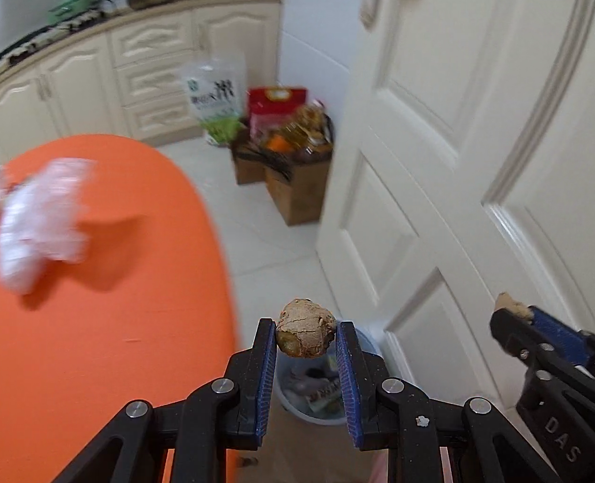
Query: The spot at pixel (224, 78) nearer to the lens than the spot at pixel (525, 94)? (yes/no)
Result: no
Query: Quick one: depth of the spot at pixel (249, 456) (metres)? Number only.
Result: 0.674
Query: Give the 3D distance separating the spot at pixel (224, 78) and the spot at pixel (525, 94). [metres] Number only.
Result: 1.366
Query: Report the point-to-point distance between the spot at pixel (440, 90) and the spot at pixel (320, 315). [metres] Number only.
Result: 0.403
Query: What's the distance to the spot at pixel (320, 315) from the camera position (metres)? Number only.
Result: 0.123
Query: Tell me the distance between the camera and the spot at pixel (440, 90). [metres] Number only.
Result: 0.362
